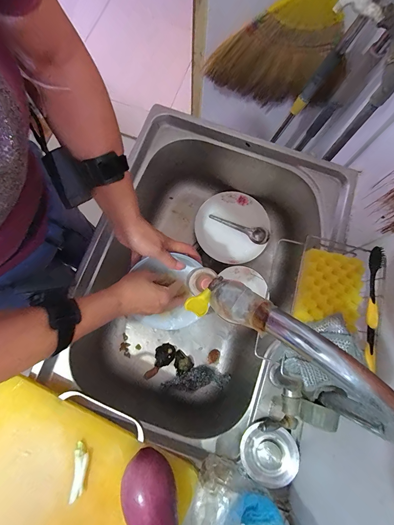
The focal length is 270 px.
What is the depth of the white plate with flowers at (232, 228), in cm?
66.3
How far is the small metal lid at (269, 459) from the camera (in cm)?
40.4
